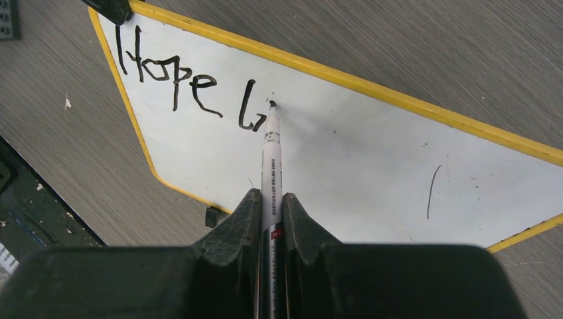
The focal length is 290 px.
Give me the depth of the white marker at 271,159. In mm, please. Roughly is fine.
144

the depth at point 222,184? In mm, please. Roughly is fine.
285

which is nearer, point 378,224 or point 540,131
point 378,224

